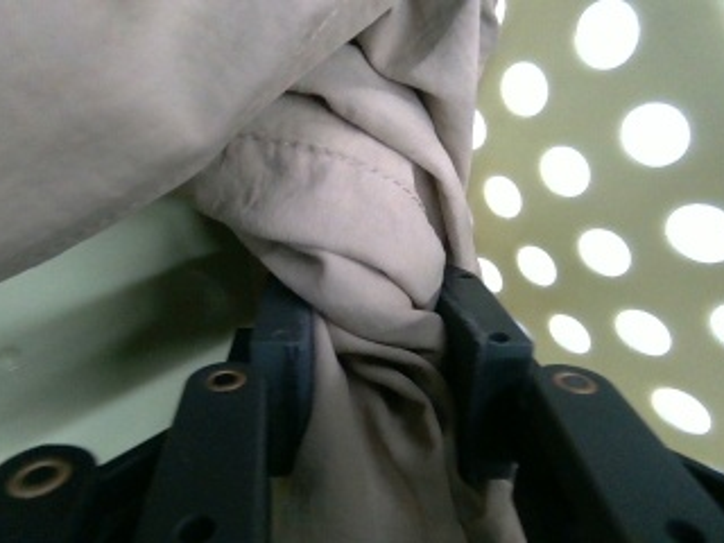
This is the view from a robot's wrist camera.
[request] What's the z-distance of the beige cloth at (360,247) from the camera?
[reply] The range from the camera to the beige cloth at (360,247) is 78 mm.
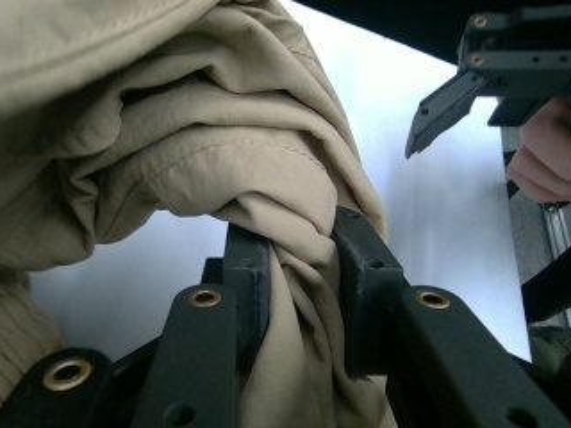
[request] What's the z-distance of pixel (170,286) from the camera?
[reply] The range from the camera to pixel (170,286) is 210 mm.
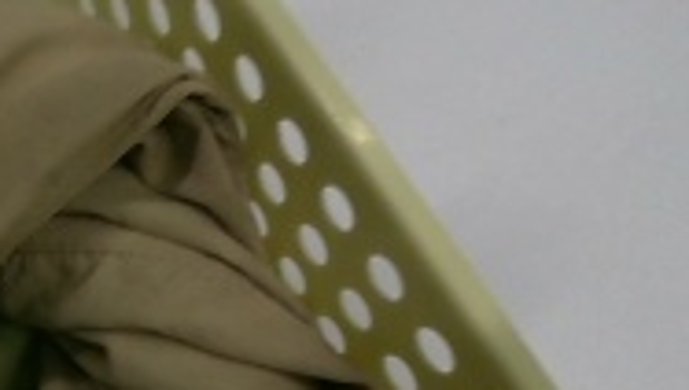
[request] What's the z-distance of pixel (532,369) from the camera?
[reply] The range from the camera to pixel (532,369) is 126 mm.
